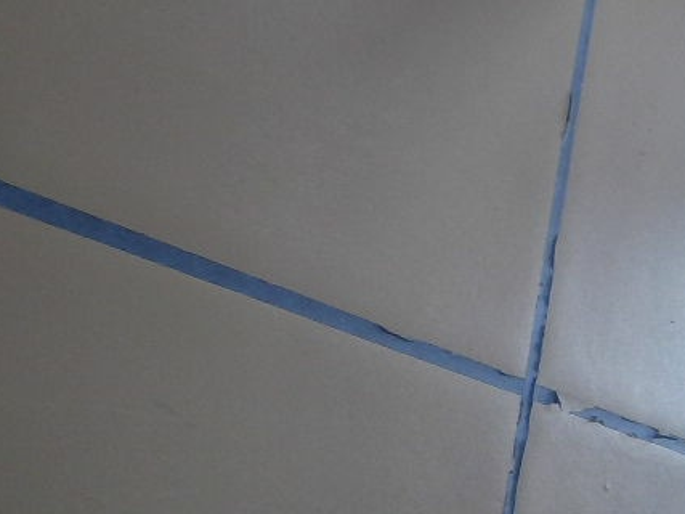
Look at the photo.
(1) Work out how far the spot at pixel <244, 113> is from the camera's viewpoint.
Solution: Roughly 35.4 cm.
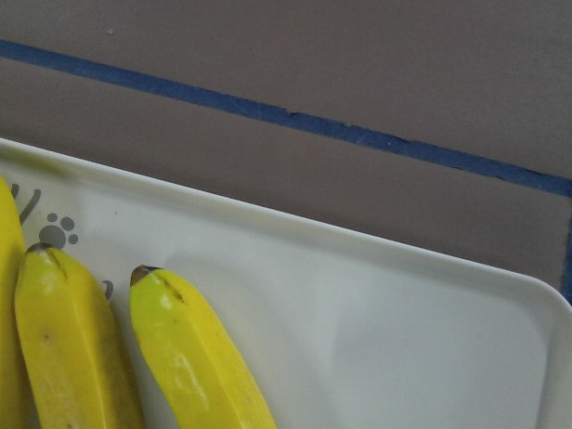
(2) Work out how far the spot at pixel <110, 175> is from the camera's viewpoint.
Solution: Roughly 22.2 cm.
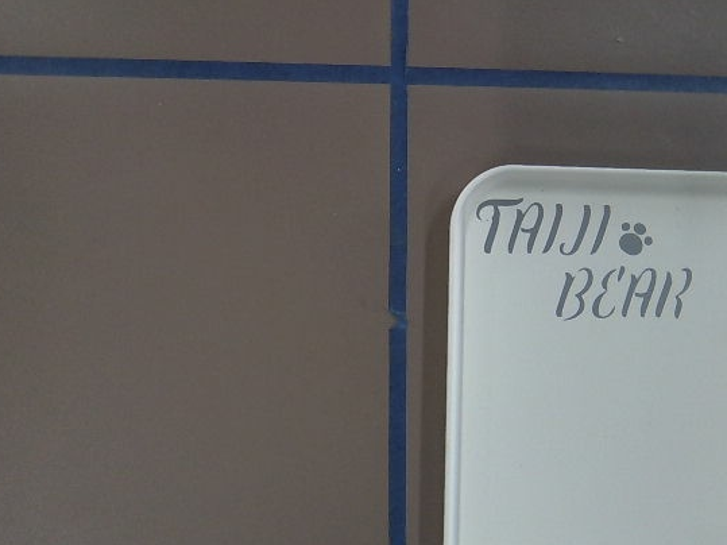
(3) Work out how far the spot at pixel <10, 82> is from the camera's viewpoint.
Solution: Roughly 33.0 cm.
